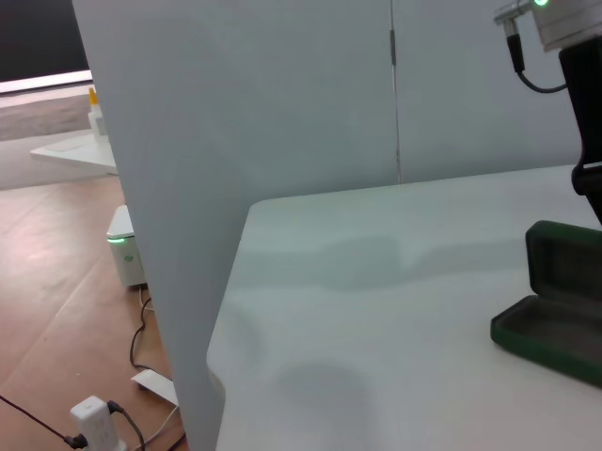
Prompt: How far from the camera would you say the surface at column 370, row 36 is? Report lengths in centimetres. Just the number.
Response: 74.8

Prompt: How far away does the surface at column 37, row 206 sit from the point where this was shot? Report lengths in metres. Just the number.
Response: 3.122

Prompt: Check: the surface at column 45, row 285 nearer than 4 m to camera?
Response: Yes.

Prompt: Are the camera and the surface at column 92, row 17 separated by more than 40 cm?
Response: Yes.

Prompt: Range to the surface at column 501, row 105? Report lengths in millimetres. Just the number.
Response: 799

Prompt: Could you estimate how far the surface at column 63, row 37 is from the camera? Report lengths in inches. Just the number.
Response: 99.8

